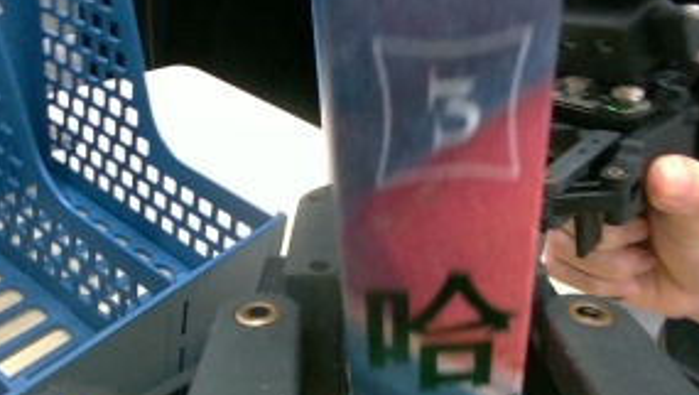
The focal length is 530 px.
> Tell me the distance between the camera and pixel <575, 13>. I need it in meters.
0.231
> How much distance lies between pixel <631, 202> and pixel <575, 13>, point to point? I need it in meters.
0.087
> What is the depth value of pixel <602, 276>? I need it in meters.
0.264
> Please tell me whether pixel <69, 42> or pixel <631, 202> is farther from the camera.
pixel <69, 42>
> Pixel <60, 258> is how far from the camera? I need it in meters.
0.328
> I need to know which of pixel <23, 271> and pixel <268, 72> is farther from the camera.
pixel <268, 72>
